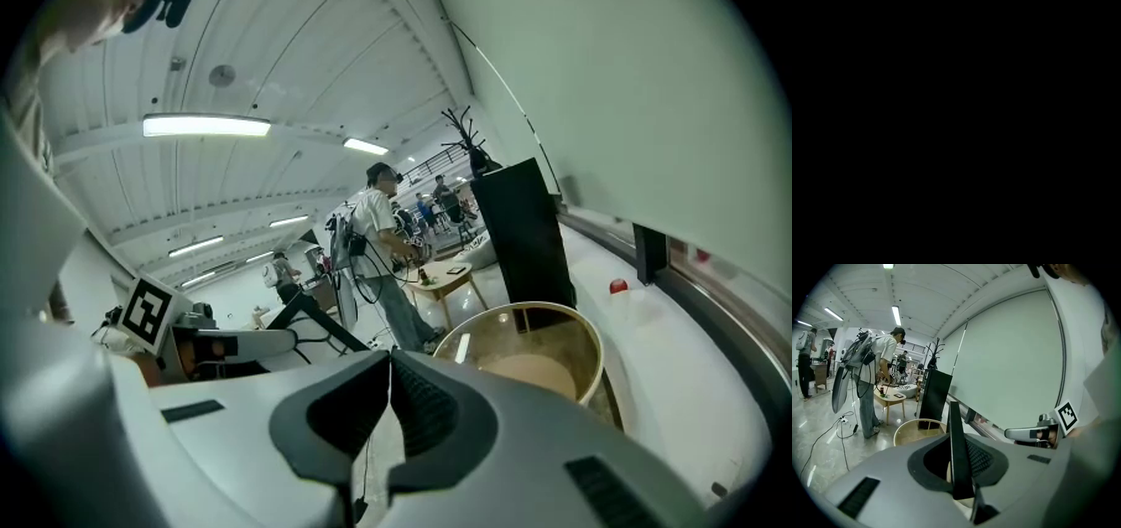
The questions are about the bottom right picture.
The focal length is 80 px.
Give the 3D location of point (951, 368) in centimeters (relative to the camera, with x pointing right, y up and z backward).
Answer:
(-11.0, 67.1, -176.1)

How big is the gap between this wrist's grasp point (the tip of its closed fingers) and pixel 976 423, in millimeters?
1197

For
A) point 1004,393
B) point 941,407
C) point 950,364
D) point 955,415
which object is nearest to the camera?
point 955,415

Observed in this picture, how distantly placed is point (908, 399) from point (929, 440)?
8.531ft

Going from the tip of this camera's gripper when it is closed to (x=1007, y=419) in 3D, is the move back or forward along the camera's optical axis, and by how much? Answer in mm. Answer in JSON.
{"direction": "forward", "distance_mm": 552}

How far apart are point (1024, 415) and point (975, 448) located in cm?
74.7

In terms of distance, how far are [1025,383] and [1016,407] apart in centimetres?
23.4

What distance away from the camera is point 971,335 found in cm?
130.0

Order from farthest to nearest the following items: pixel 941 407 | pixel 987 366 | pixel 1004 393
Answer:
pixel 941 407
pixel 987 366
pixel 1004 393

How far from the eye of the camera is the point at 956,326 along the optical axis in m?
1.839

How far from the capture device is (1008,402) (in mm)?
682

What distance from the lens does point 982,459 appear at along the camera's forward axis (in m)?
0.060

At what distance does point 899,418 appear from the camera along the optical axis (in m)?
1.341

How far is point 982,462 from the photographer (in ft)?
0.195

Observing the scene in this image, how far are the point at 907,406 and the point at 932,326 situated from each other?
10.078ft

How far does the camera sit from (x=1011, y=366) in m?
0.681

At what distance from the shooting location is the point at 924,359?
20.207 feet

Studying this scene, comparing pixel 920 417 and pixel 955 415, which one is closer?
pixel 955 415

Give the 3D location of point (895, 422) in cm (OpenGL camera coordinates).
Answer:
(-111.6, -47.5, -116.5)

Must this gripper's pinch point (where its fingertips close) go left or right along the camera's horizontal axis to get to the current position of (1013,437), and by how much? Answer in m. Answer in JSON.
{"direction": "right", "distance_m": 0.135}

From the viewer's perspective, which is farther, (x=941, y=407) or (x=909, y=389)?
(x=909, y=389)

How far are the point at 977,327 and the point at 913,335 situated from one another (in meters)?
3.766

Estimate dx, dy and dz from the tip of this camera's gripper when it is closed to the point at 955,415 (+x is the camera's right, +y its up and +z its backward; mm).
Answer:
(-9, 25, -5)

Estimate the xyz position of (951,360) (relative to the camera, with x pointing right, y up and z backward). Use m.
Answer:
(-0.103, 0.893, -1.807)

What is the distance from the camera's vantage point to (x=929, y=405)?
1196mm

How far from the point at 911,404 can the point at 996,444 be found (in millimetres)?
2403

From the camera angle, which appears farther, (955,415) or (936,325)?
(936,325)
